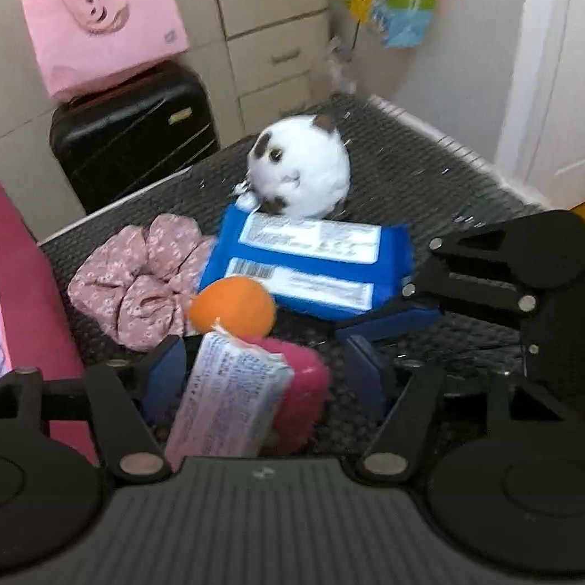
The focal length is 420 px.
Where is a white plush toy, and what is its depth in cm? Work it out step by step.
Location: (297, 175)
Endpoints: (290, 117), (295, 218)
Size in pixels = √((295 − 290)² + (218 − 117)²) = 101 px
Actual size ≈ 6.8 cm
Distance from the camera = focal length × actual size / size in pixels = 420 × 6.8 / 101 = 28.3 cm
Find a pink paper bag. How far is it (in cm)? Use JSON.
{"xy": [105, 22], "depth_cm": 71.9}
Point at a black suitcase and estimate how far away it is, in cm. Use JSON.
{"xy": [117, 140], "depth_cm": 79.8}
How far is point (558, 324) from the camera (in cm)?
12.5
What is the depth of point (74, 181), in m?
0.806
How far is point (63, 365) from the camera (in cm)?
20.2
